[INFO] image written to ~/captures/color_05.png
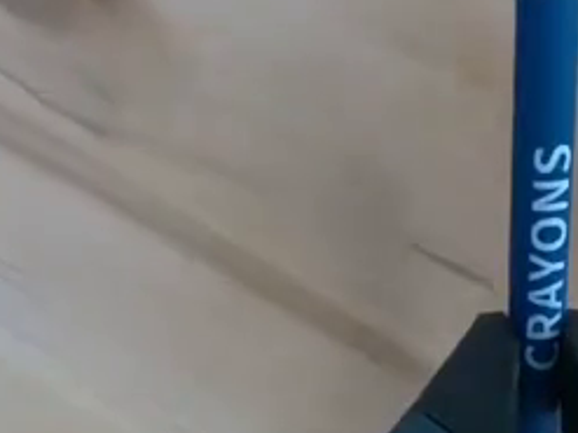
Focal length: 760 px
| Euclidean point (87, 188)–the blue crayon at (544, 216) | 8 cm. |
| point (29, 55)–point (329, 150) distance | 5 cm. |
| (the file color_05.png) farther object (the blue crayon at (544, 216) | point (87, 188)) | Point (87, 188). |
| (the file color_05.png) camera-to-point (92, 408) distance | 15 cm. |
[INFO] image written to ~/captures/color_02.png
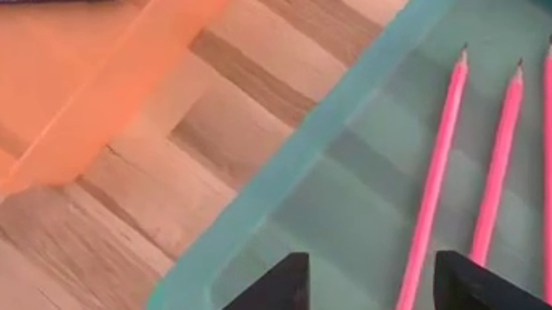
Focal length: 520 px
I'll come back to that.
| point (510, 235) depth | 26 cm. |
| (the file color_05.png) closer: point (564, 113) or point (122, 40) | Point (564, 113). |
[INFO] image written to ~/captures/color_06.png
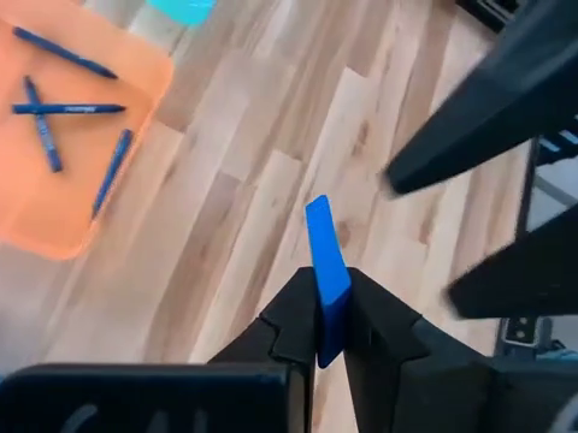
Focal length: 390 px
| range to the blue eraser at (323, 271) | 9 cm. |
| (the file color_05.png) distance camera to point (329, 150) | 13 cm. |
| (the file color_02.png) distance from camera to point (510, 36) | 28 cm. |
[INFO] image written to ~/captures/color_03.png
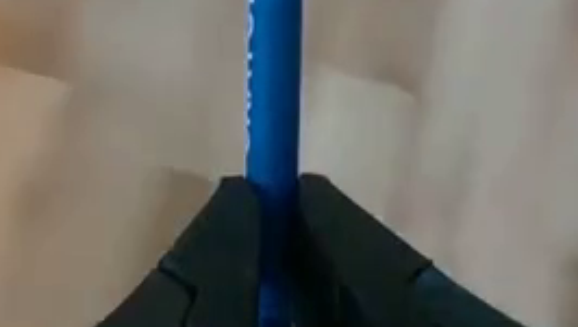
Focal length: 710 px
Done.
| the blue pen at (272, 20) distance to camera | 9 cm. |
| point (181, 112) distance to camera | 25 cm. |
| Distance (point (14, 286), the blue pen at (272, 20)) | 18 cm. |
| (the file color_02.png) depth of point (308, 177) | 27 cm. |
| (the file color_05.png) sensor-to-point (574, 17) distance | 8 cm. |
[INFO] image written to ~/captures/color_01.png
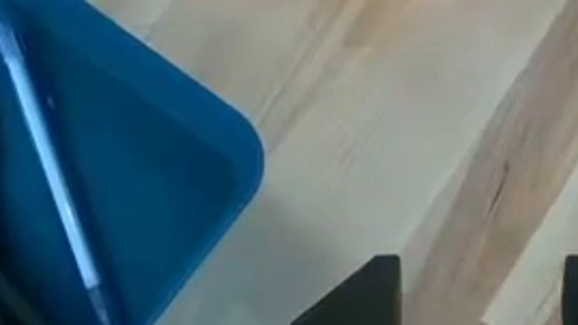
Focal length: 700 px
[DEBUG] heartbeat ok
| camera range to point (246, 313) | 28 cm. |
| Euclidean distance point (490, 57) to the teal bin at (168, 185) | 15 cm. |
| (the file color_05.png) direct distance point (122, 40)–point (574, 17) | 8 cm. |
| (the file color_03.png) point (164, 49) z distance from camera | 25 cm. |
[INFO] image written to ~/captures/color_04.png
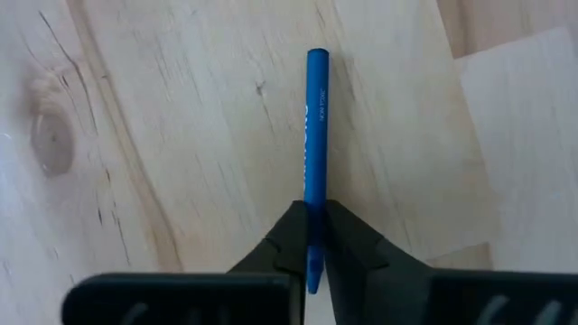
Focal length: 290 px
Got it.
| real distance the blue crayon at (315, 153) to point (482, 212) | 6 cm. |
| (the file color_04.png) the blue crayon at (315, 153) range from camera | 9 cm. |
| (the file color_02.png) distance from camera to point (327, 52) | 28 cm. |
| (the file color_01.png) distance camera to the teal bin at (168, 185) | 29 cm. |
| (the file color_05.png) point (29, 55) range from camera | 14 cm. |
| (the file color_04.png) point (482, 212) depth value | 10 cm. |
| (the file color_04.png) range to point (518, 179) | 10 cm. |
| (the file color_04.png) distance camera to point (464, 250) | 10 cm. |
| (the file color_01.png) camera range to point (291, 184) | 29 cm. |
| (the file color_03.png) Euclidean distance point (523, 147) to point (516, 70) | 3 cm. |
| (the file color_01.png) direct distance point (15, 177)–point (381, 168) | 14 cm. |
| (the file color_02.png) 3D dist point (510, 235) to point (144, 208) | 19 cm. |
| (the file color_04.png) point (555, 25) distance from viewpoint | 9 cm. |
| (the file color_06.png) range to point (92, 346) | 33 cm. |
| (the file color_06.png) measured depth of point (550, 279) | 10 cm. |
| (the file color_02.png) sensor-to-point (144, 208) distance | 27 cm. |
